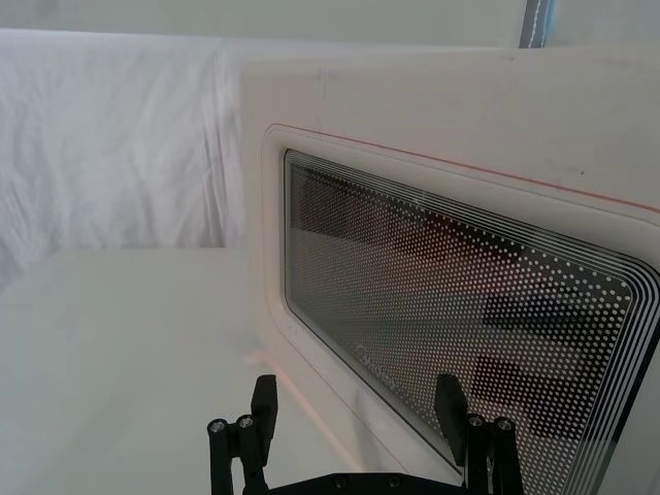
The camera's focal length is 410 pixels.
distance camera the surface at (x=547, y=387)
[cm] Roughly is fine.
approximately 15 centimeters
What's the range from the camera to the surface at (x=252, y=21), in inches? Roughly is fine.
approximately 31 inches
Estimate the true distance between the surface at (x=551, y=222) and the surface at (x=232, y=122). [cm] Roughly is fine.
approximately 58 centimeters
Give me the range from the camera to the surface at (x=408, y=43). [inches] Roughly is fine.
approximately 33 inches
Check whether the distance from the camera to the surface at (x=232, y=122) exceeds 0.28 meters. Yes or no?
yes
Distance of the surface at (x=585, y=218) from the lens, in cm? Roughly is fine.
approximately 13 centimeters
